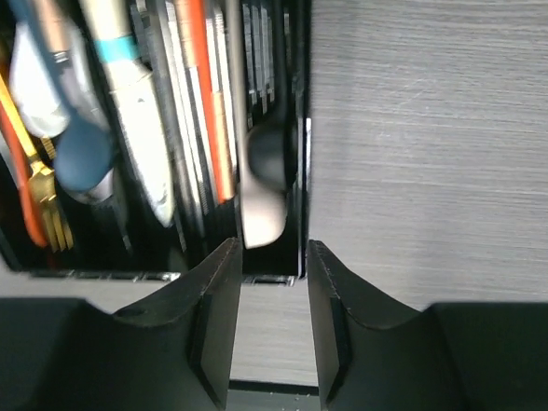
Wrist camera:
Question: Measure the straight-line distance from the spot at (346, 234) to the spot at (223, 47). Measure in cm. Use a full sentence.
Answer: Taking depth into account, the spot at (346, 234) and the spot at (223, 47) are 16.9cm apart.

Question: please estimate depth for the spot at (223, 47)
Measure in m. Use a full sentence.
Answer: From the lens, the spot at (223, 47) is about 0.211m away.

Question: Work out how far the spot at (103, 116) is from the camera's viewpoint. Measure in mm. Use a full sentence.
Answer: The spot at (103, 116) appears at a camera distance of 235mm.

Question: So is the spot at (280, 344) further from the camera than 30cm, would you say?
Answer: Yes.

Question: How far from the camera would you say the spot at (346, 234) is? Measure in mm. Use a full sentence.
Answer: From where the picture was taken, the spot at (346, 234) is about 297mm away.

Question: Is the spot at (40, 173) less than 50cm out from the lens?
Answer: Yes.

